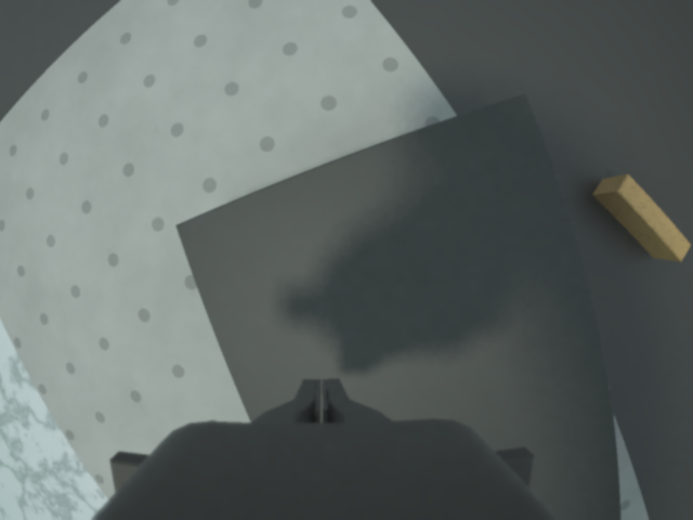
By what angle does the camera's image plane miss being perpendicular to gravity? 7°
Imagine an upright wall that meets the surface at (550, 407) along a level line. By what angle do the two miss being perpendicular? 0°
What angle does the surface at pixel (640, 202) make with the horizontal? 0°
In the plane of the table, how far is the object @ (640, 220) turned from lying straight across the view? 38°
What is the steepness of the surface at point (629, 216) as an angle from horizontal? 90°
